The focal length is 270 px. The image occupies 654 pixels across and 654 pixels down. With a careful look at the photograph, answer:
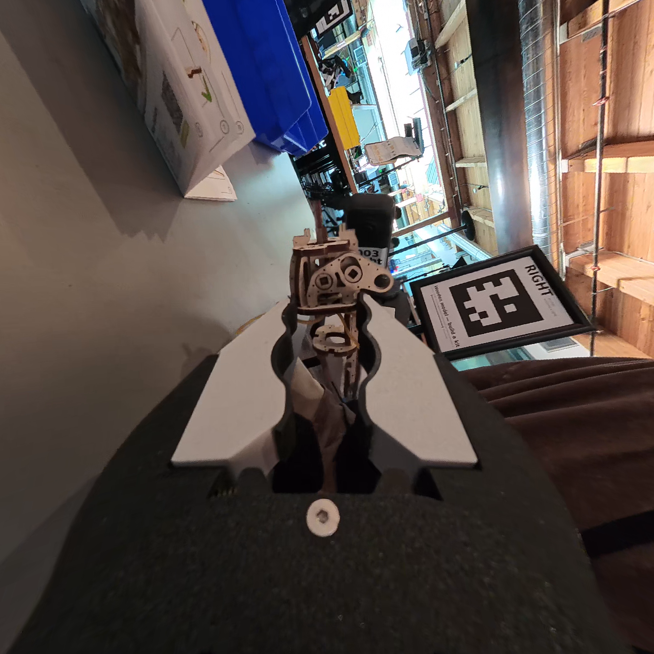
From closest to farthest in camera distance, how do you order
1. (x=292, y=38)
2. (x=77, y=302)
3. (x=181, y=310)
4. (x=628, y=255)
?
(x=77, y=302) → (x=181, y=310) → (x=292, y=38) → (x=628, y=255)

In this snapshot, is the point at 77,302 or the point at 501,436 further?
the point at 77,302

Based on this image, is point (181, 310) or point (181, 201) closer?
point (181, 310)

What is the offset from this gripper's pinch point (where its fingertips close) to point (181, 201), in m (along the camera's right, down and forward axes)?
(-0.113, -0.083, 0.060)

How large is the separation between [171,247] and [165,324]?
59mm

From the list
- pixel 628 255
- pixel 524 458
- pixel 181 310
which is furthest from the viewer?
pixel 628 255

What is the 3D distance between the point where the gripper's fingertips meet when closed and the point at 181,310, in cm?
9.8

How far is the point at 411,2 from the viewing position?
4.713m

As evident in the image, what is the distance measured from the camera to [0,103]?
0.117 metres

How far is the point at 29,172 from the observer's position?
11.9 cm

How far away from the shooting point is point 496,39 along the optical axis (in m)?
2.981

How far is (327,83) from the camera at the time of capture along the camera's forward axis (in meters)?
1.591

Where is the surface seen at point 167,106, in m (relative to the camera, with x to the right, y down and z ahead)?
(-0.092, -0.128, 0.159)

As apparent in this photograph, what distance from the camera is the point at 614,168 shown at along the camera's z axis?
8.716 ft

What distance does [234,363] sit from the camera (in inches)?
3.57

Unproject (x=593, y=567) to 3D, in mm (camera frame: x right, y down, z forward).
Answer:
(205, 185, 211)

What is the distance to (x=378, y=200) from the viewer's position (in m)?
0.246

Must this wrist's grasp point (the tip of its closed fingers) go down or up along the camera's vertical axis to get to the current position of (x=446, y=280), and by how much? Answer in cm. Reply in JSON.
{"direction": "up", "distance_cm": 10.6}

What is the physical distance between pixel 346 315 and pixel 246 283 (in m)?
0.151

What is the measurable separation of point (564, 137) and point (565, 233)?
3.873ft

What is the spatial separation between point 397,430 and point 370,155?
110.33 inches

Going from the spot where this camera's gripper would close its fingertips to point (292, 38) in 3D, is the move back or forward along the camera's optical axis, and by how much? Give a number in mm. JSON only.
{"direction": "forward", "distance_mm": 343}

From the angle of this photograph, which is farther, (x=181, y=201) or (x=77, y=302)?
(x=181, y=201)

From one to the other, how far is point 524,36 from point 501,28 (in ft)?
1.494

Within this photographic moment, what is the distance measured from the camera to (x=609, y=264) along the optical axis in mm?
3277

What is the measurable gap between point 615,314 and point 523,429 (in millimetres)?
4953

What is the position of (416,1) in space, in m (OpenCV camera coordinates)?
(1.537, -5.611, 4.735)
